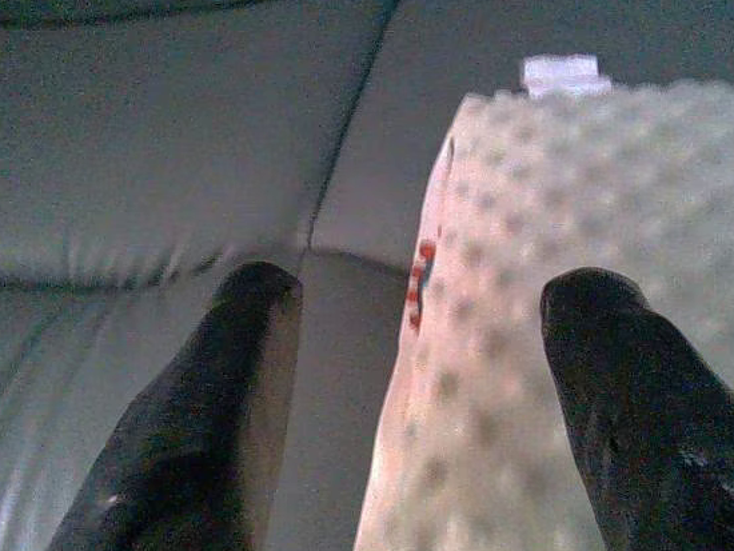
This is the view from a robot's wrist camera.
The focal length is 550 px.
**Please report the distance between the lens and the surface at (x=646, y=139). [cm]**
roughly 19.0 cm

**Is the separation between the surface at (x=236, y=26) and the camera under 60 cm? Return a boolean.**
true

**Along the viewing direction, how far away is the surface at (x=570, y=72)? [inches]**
roughly 13.1 in

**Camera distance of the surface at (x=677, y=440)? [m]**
roughly 0.060 m

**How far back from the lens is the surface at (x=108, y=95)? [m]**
roughly 0.449 m

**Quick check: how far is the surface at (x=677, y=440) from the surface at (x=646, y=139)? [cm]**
roughly 16.1 cm

